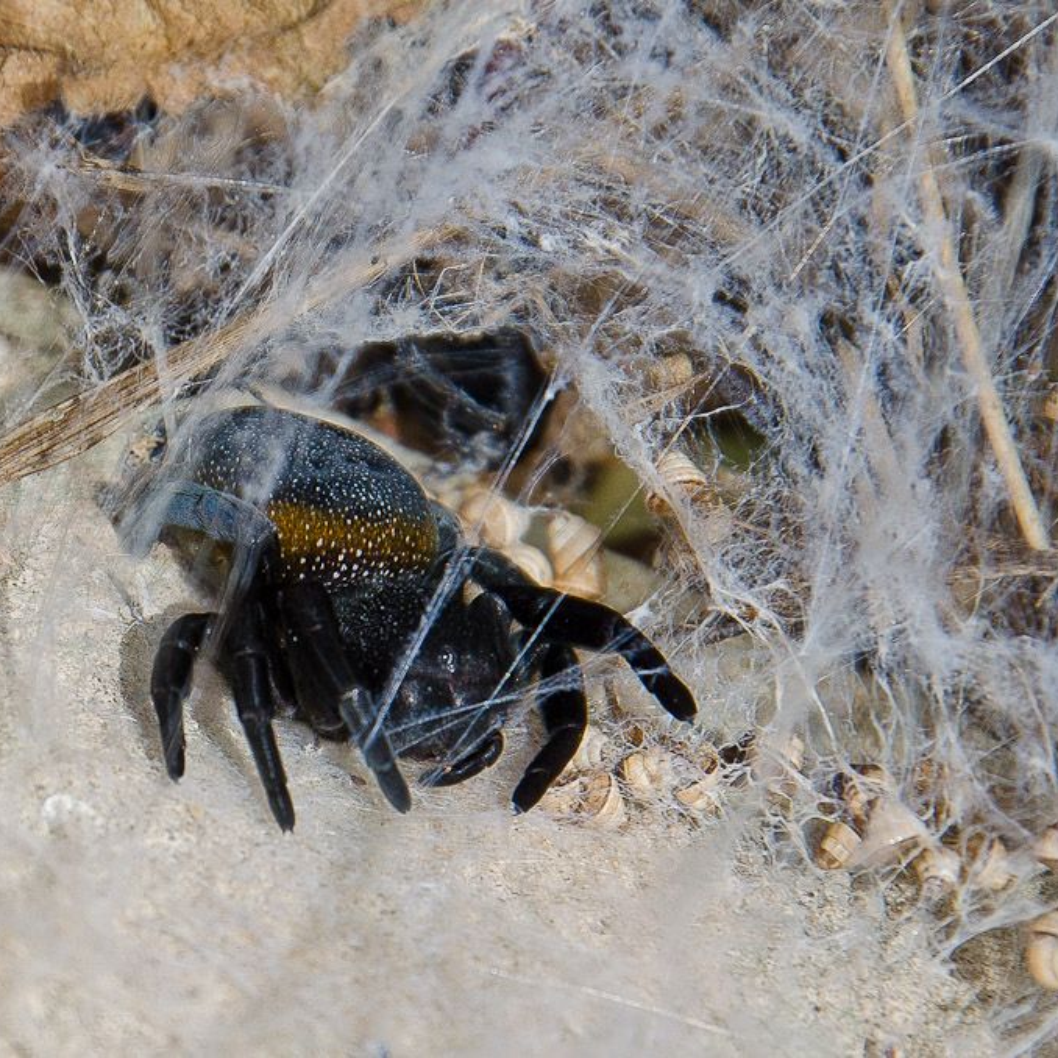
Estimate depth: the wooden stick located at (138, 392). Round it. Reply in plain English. From where the picture was taken, the wooden stick located at (138, 392) is about 2 in away.
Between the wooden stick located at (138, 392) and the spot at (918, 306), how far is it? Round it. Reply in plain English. The actual distance between the spot at (918, 306) and the wooden stick located at (138, 392) is close to 1 in.
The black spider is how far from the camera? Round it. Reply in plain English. From where the picture was taken, the black spider is about 2 in away.
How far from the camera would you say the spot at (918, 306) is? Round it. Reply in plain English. The spot at (918, 306) has a depth from the camera of 2 in.
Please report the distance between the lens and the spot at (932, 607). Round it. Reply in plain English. The camera is separated from the spot at (932, 607) by 2 in.
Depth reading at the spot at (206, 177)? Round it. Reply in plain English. Seen from the camera, the spot at (206, 177) lies at a depth of 2 in.
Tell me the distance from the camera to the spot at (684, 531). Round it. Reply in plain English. The camera is separated from the spot at (684, 531) by 2 in.
